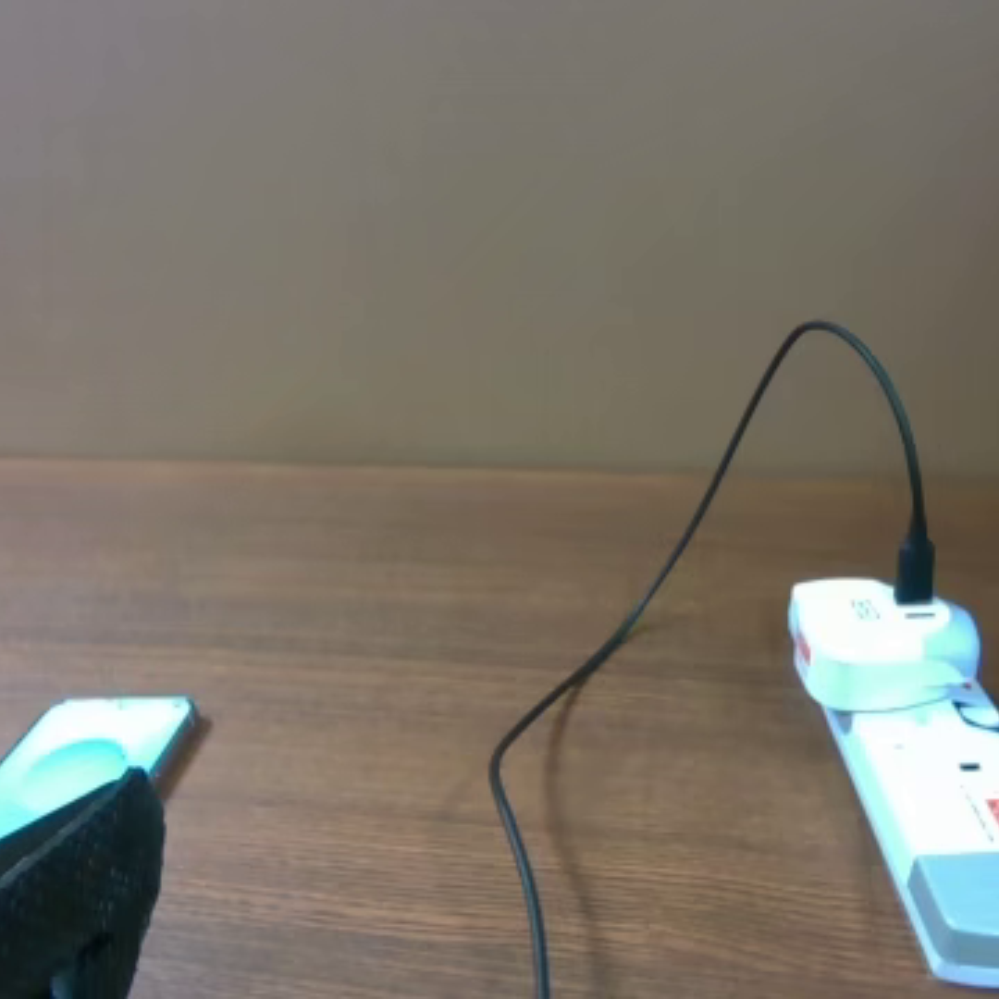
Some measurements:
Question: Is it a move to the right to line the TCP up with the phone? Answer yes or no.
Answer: No.

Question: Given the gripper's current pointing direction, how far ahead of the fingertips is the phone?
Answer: 23 centimetres.

